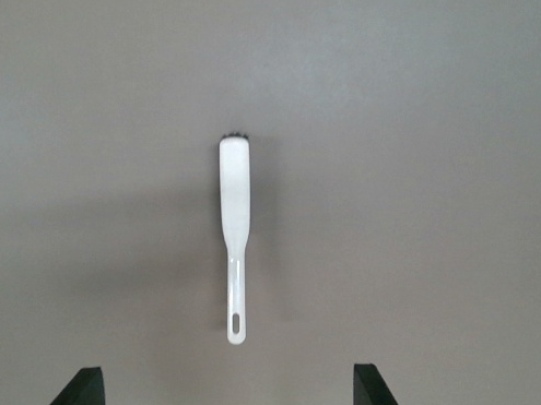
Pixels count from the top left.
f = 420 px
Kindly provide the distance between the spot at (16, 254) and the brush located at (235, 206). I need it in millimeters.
348mm
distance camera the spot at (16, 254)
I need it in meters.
0.62m
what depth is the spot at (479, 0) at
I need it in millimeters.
563mm
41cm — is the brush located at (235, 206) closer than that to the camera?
no
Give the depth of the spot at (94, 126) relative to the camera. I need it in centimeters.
59cm
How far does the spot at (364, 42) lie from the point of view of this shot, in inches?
22in
